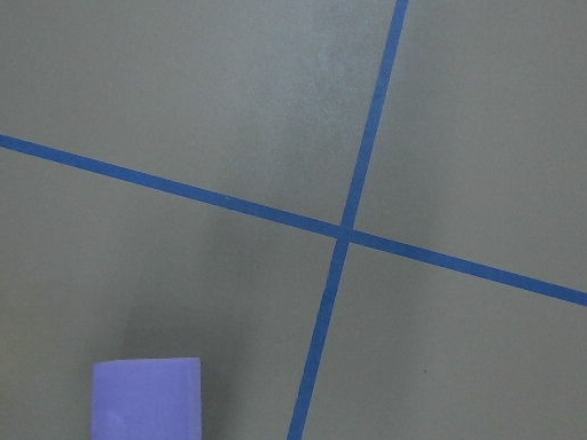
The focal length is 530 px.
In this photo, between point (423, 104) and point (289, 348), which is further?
point (423, 104)

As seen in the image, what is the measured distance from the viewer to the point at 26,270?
15.26 inches

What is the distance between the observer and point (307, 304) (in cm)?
39.9

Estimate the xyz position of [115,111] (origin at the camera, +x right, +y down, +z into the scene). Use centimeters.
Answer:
(-14.4, -8.8, 42.0)

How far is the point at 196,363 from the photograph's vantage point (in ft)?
1.191

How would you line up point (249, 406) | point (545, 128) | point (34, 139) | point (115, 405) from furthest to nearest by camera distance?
point (545, 128) → point (34, 139) → point (249, 406) → point (115, 405)

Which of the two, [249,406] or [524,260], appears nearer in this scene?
[249,406]

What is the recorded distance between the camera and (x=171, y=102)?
0.425 meters

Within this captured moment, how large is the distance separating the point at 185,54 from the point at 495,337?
0.332 m

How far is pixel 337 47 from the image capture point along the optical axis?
44.7cm

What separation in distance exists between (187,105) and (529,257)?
29.4cm

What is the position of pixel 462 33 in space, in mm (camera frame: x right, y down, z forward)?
(143, -158, 457)

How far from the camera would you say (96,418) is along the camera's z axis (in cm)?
31.2

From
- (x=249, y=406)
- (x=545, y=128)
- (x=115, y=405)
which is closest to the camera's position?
(x=115, y=405)

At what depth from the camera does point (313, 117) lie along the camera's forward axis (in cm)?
43.1

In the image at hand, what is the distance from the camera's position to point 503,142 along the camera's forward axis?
0.439 meters

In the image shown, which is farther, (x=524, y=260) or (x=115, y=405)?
(x=524, y=260)

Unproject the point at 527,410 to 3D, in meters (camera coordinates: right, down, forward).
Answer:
(0.171, 0.140, 0.395)

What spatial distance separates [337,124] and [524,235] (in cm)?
17.0

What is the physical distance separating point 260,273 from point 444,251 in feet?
0.468

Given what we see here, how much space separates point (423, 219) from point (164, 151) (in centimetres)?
21.1

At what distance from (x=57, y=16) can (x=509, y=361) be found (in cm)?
45.3

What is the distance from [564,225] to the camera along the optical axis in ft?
1.402
